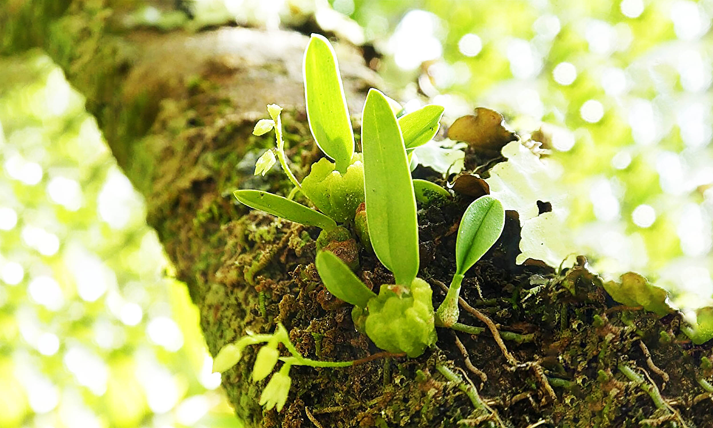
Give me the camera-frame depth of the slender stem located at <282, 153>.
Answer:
14.6 centimeters
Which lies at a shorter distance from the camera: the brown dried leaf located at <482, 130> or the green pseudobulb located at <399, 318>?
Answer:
the green pseudobulb
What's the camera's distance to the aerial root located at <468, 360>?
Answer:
13.6 centimeters
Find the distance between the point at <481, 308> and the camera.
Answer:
14.4 centimeters
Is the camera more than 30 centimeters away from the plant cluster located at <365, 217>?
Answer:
no
